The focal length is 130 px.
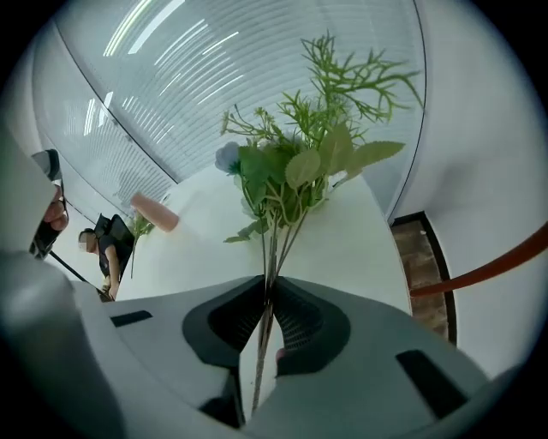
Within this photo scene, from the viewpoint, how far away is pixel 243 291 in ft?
0.258

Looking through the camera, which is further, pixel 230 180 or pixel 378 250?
pixel 230 180

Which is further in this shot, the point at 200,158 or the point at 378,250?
the point at 200,158

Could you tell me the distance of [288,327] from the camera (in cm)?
7.8

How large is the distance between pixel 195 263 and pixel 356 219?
0.930 ft

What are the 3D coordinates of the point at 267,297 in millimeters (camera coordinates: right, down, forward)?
(-5, 71, 101)

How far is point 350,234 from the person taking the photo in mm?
153

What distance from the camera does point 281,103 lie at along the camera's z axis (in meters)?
0.296

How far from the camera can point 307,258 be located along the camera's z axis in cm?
16.0

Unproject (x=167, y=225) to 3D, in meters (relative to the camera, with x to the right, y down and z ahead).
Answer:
(-0.300, 0.025, 0.307)

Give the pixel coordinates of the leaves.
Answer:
(300, 163)

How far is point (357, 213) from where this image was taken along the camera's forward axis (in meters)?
0.164

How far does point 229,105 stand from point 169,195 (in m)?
0.486

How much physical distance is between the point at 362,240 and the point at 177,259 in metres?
0.353

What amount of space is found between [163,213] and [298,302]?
15.60 inches

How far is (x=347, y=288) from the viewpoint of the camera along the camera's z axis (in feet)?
0.401

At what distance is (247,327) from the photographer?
0.077 metres

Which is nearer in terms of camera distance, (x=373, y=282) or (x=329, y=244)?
(x=373, y=282)
